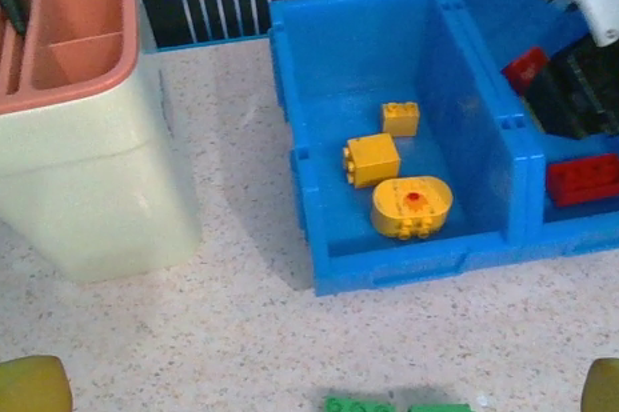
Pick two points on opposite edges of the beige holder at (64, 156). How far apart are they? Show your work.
True size: about 19.9 cm
Edge pixels: (2, 10), (75, 278)
Apparent size = sqrt((75 - 2)^2 + (278 - 10)^2) = 278 px
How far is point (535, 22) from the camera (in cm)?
49.0
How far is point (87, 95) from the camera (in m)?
0.26
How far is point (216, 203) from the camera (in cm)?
46.4
